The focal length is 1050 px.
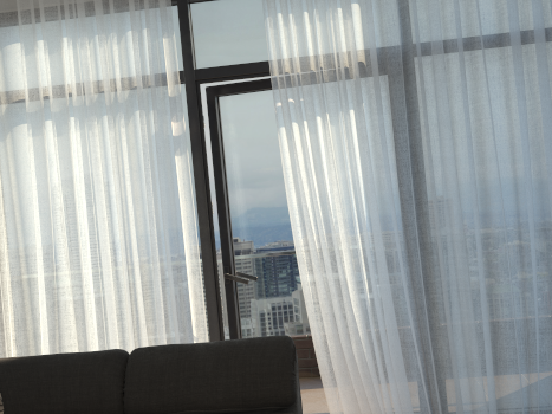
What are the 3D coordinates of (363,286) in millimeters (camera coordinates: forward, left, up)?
(5362, -441, -405)

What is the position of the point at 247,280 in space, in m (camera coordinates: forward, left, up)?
(5.87, 0.16, -0.41)

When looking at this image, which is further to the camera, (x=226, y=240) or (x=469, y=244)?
(x=226, y=240)

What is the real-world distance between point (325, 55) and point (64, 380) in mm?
2322

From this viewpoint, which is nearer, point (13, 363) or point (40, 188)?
point (13, 363)

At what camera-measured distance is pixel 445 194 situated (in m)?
5.50

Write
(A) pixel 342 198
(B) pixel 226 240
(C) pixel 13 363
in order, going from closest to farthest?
(C) pixel 13 363
(A) pixel 342 198
(B) pixel 226 240

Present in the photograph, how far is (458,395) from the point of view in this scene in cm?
541

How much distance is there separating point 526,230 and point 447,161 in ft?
1.72

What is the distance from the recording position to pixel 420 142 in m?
5.48

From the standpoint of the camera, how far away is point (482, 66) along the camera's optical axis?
5.40 meters

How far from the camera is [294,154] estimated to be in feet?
17.7

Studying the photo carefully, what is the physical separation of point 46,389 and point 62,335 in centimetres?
178

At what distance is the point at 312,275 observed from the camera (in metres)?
5.34

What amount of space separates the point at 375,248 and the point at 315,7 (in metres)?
1.32

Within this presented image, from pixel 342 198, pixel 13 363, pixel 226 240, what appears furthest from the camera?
pixel 226 240

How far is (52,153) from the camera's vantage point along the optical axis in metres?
5.72

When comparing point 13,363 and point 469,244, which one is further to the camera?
point 469,244

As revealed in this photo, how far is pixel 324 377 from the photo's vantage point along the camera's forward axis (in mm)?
5181

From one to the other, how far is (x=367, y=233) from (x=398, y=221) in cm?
23

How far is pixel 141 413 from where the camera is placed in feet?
12.7

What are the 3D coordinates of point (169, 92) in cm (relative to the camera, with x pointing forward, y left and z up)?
(553, 56, 60)

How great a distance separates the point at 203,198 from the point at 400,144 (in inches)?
43.9
